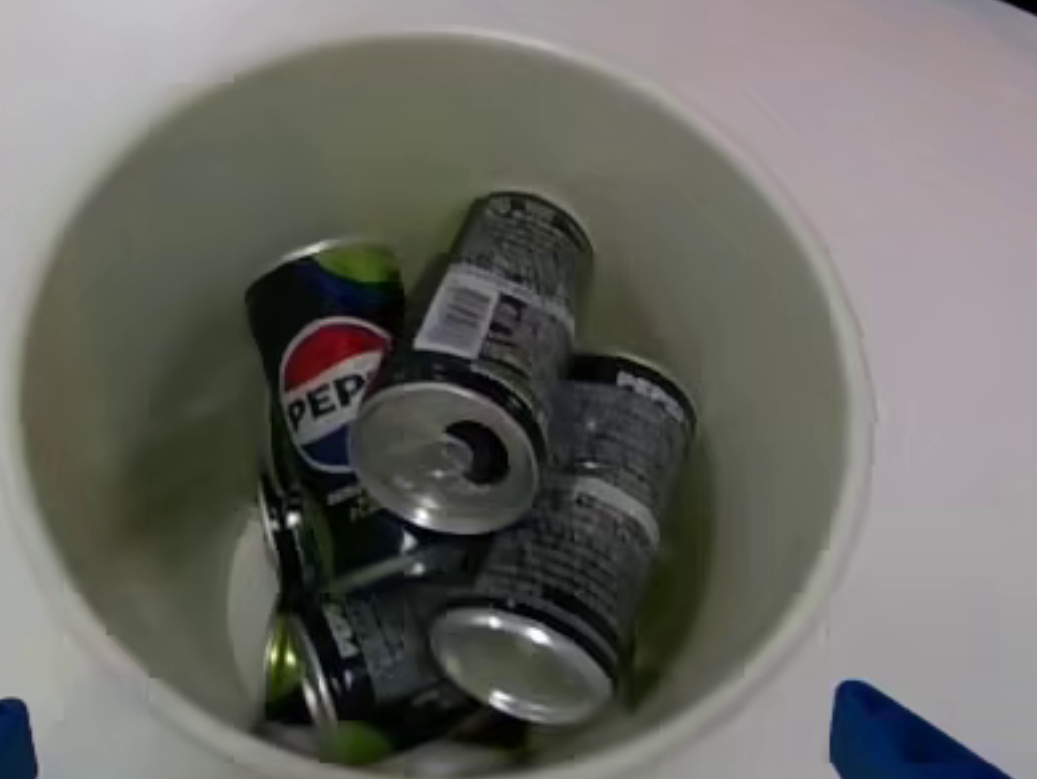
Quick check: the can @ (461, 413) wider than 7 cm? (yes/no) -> no
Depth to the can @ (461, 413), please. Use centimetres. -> 27.1
